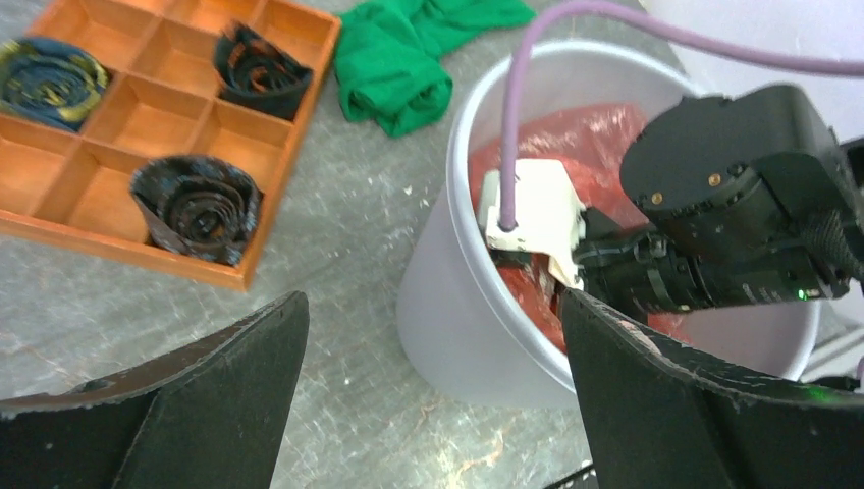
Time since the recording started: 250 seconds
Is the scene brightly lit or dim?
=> Brightly lit.
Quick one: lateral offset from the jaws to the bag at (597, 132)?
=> 12 cm right, roughly.
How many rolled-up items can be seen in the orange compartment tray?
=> There are three rolled-up items in the tray.
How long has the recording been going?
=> The recording has been going for 250 seconds.
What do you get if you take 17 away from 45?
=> Taking 17 away from 45 leaves 28.
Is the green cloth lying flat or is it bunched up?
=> The green cloth is bunched up.
